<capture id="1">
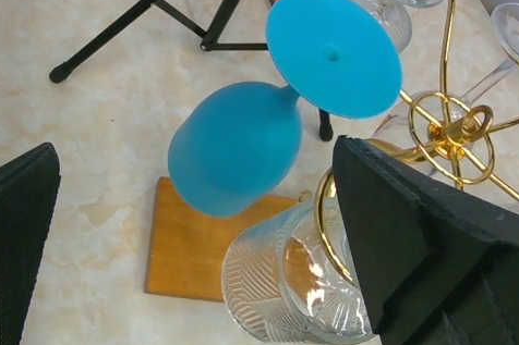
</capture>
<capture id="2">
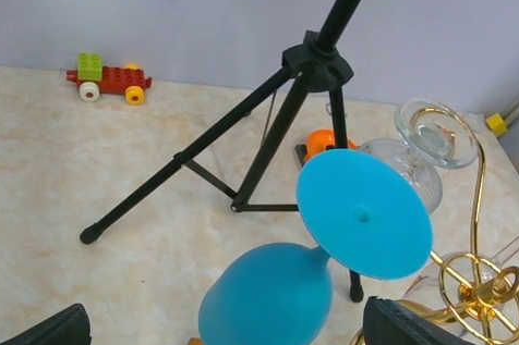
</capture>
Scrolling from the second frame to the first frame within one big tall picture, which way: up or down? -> Down.
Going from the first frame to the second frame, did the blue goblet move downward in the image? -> Yes.
